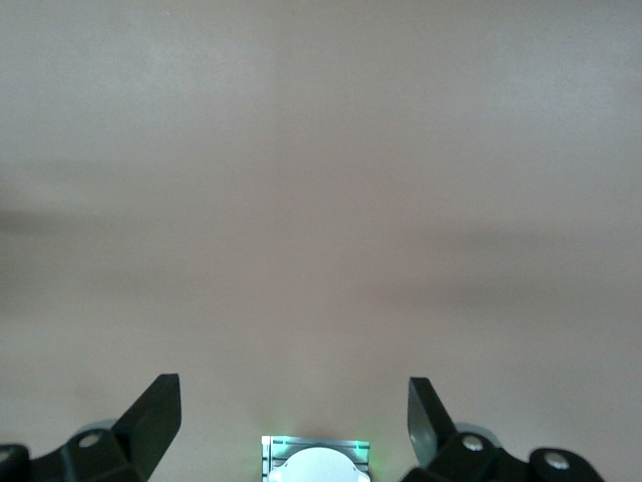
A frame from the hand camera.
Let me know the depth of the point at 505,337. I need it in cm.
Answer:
63.3 centimeters from the camera.
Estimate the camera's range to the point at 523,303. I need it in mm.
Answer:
It's roughly 615 millimeters from the lens.
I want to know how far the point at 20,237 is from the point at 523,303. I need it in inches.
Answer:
roughly 31.5 inches
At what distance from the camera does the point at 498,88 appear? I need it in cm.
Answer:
Around 52.7 centimeters.
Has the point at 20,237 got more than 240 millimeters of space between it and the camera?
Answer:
Yes.
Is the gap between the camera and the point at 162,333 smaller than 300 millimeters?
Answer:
No.
